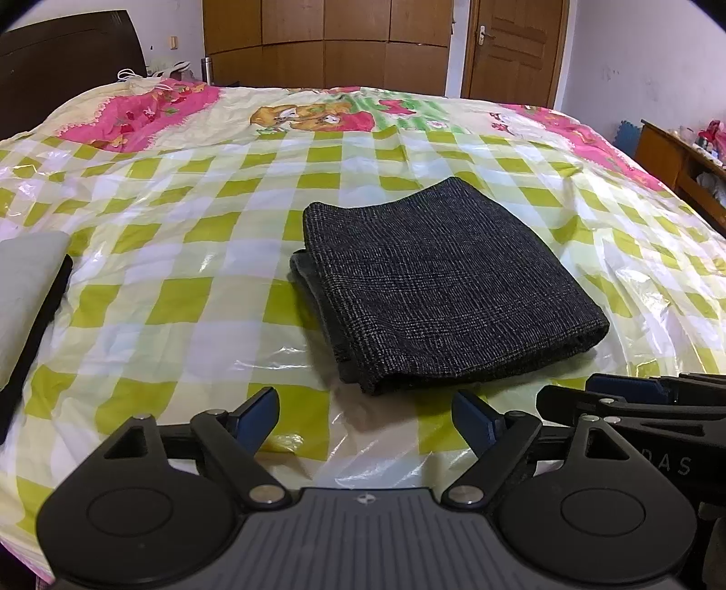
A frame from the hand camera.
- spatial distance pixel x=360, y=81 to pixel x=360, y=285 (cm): 222.8
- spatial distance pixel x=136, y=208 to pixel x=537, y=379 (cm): 52.3
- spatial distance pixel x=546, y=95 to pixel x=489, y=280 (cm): 309.6
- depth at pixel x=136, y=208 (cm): 38.7
